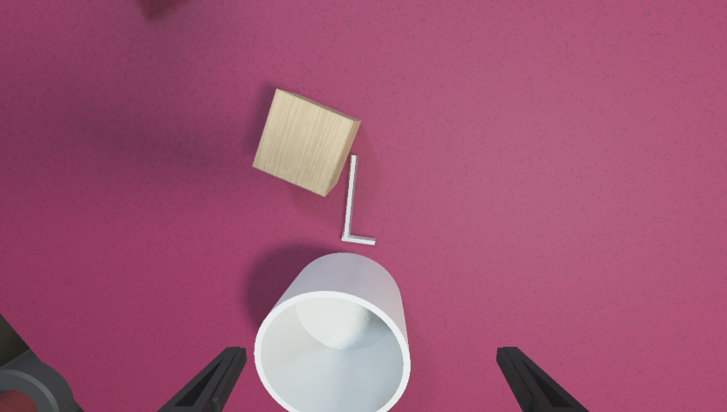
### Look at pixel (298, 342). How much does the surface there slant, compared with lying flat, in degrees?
Approx. 86 deg.

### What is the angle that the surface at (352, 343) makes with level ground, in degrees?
Approx. 0 deg.

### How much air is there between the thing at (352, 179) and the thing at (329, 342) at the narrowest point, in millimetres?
Approx. 11 mm.

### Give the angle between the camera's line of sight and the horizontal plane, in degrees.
Approx. 75 deg.

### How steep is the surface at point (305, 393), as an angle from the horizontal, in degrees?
Approx. 88 deg.

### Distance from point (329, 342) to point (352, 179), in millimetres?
Approx. 163 mm.

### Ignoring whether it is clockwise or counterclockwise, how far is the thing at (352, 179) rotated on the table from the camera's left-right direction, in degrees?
Approx. 84 deg.

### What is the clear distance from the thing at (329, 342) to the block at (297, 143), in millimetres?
Approx. 61 mm.

